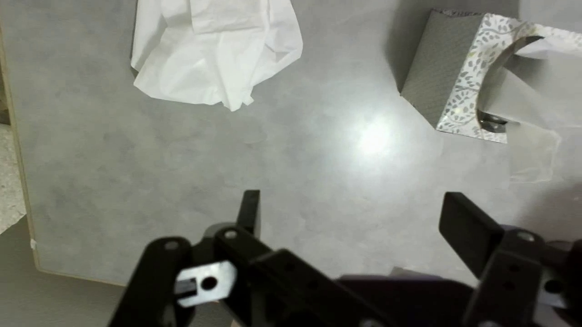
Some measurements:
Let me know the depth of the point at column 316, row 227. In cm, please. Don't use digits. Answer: Fifty-six centimetres.
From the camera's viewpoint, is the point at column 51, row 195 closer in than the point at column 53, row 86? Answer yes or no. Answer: No.
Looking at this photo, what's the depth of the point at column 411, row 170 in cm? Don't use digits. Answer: Fifty-one centimetres.
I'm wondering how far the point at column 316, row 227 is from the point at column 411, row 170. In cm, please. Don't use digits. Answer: Eighteen centimetres.
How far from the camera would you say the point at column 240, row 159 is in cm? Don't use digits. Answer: Fifty-one centimetres.
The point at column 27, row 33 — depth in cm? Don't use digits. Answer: Forty-four centimetres.
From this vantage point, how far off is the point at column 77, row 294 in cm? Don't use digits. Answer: Seventy-five centimetres.
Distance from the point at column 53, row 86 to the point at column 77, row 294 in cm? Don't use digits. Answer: Fifty-one centimetres.
